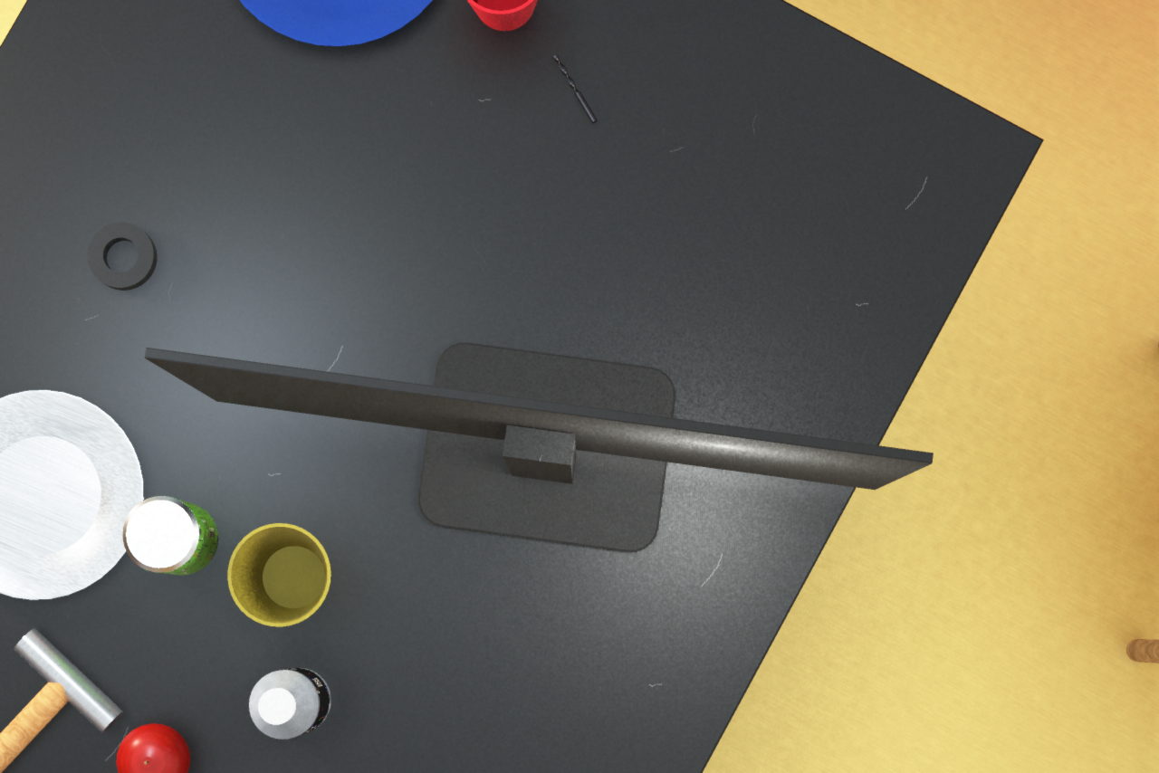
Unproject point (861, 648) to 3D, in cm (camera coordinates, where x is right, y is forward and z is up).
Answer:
(34.7, 304.5, -32.2)

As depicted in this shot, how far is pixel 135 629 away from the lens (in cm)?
224.5

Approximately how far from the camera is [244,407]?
226.4 cm

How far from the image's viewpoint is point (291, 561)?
2247 millimetres

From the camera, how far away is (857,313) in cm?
227.1

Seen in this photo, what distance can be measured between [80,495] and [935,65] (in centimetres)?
134.5

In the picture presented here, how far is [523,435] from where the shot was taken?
1.981 meters

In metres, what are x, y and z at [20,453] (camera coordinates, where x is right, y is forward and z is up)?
(-0.509, 2.257, -0.061)

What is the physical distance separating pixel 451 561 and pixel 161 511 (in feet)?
0.902

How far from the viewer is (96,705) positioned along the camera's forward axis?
2.213 meters

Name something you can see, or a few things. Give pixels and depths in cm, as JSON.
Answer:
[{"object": "bottle", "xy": [290, 702], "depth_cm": 207.6}]

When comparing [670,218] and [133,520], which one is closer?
[133,520]

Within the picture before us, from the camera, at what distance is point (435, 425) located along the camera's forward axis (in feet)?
6.951

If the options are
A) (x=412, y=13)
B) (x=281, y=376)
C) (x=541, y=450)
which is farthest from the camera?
(x=412, y=13)

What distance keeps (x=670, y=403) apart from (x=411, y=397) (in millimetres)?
447

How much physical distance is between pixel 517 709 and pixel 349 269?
0.430 metres

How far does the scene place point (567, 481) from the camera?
2210 millimetres

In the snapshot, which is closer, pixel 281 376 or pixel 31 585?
pixel 281 376
